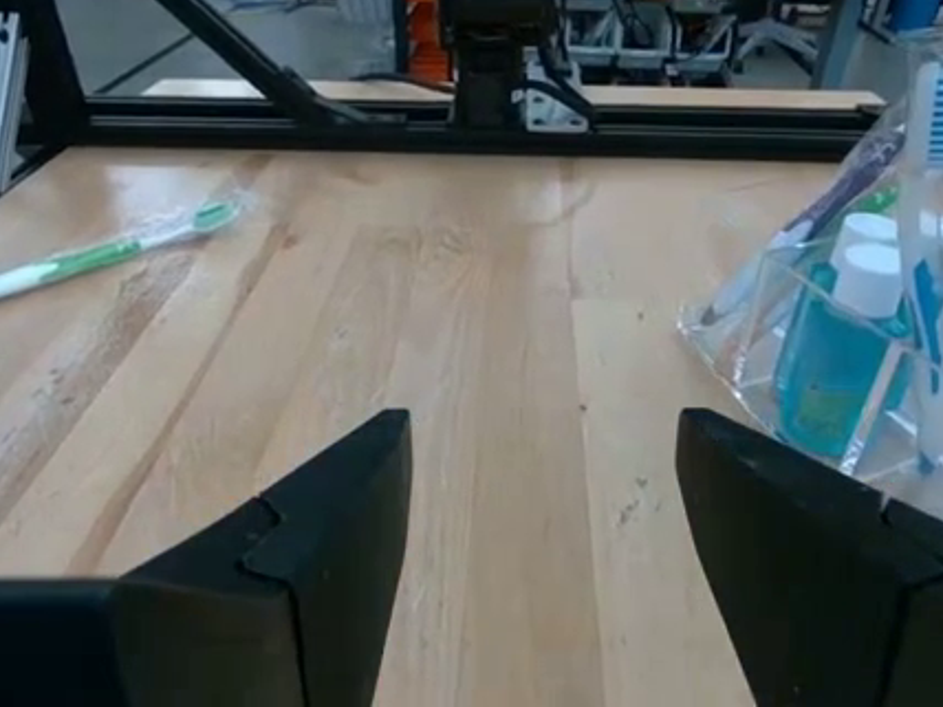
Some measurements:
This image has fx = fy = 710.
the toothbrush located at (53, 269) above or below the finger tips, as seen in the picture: Above.
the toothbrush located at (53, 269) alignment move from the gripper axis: 0.266 meters to the left, 0.071 meters down.
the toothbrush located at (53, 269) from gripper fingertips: 0.418 meters.
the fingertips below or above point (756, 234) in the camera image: Below.
